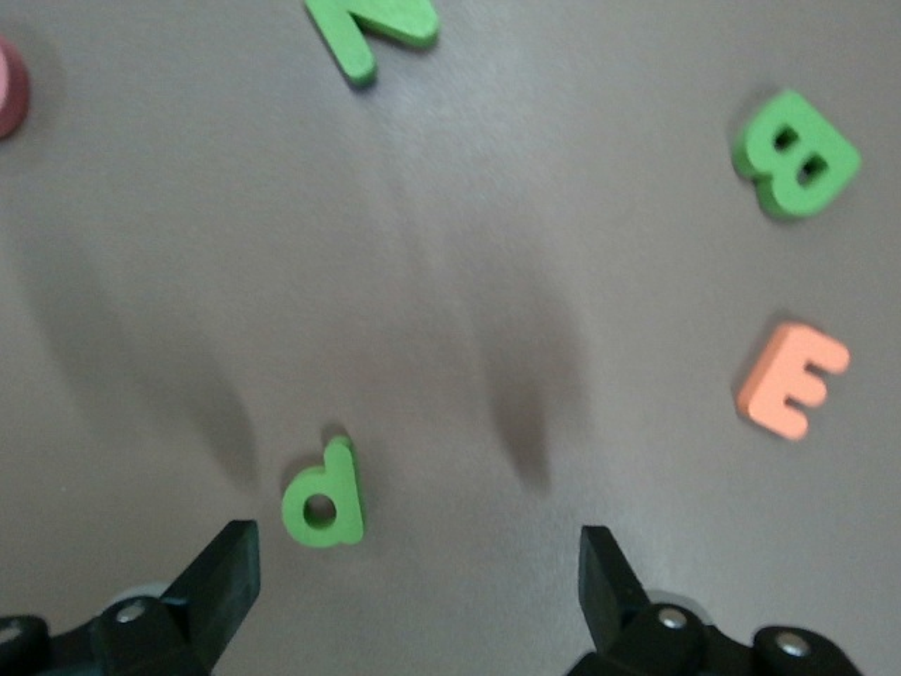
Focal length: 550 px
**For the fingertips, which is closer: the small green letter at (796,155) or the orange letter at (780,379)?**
orange letter

